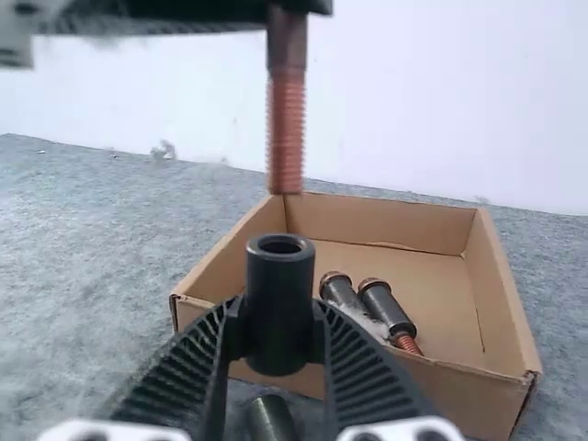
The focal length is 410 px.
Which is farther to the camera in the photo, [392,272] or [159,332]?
[392,272]

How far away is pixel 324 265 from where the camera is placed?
29.5 centimetres

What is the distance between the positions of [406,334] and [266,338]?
116 millimetres

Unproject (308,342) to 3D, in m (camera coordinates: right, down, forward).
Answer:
(0.002, 0.034, 0.117)

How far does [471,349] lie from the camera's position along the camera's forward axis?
222 mm

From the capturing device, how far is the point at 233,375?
20.2 cm

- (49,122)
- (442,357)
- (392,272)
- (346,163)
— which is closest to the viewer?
(442,357)

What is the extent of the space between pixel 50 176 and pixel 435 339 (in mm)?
439

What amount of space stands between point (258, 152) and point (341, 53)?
5.65 inches

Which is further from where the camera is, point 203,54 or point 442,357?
point 203,54

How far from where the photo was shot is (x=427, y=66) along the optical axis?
1.256 feet

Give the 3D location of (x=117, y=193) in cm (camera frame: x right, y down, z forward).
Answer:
(-18.8, -2.8, 42.1)

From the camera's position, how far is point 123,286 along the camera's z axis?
0.273m

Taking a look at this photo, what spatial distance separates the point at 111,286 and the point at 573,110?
39.2 cm

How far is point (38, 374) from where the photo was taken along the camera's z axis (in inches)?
8.02

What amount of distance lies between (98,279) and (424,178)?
309 mm

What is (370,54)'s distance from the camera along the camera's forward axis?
0.396m

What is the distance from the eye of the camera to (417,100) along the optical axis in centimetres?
39.7

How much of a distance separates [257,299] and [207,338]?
0.65 inches

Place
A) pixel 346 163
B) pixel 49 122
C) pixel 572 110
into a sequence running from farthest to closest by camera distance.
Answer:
pixel 49 122, pixel 346 163, pixel 572 110

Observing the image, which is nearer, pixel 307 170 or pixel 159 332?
pixel 159 332

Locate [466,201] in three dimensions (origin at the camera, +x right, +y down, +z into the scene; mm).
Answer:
(163, -19, 414)

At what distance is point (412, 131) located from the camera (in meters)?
0.410
